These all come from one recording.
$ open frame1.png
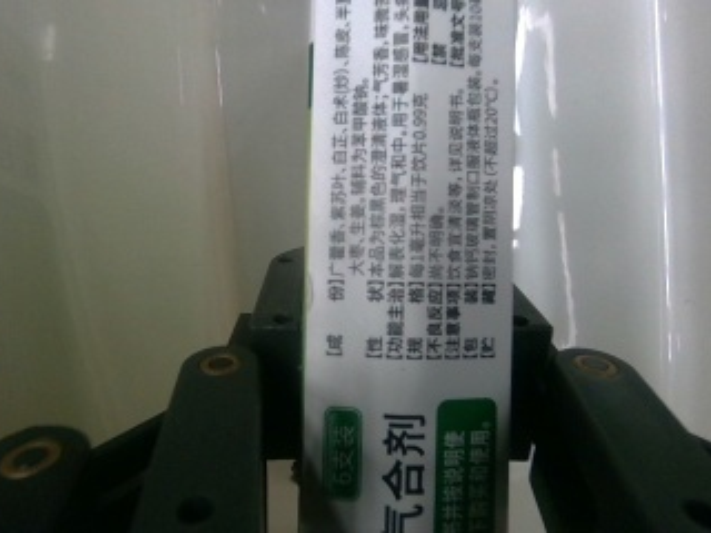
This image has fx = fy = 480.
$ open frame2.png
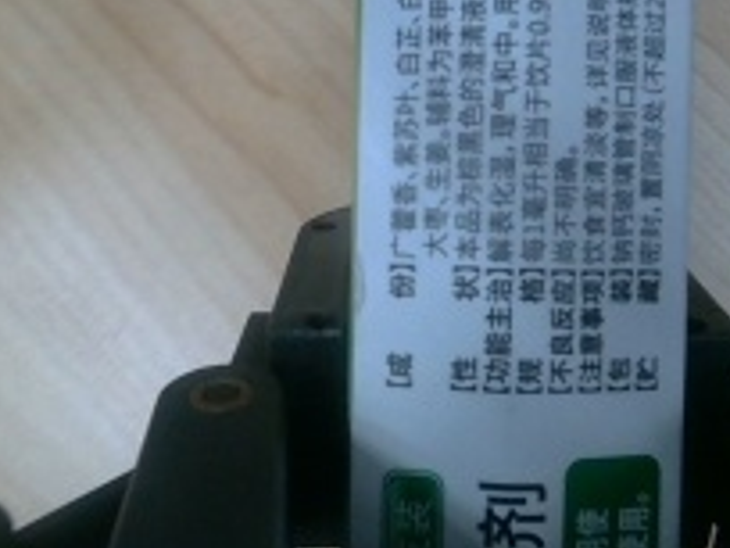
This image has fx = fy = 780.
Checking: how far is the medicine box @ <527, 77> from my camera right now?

2.7 in

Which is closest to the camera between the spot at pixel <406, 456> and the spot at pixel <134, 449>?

The spot at pixel <406, 456>

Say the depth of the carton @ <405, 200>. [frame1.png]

2.8 in

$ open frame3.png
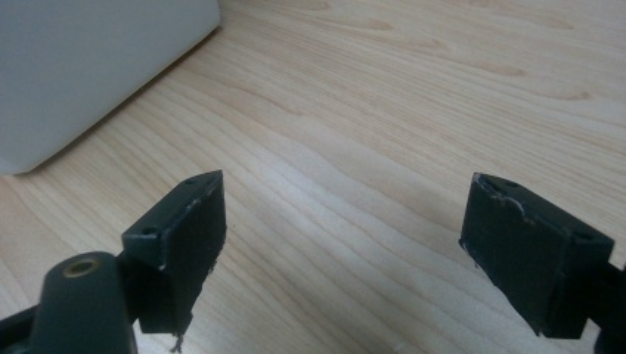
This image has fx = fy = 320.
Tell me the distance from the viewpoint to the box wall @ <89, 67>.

6.1 in

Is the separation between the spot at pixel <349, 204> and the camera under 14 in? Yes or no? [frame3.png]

Yes

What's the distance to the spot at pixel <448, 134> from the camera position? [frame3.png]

6.3 in

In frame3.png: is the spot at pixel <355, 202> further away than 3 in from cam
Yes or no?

Yes

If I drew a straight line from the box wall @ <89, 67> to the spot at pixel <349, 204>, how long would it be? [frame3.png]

5.6 in

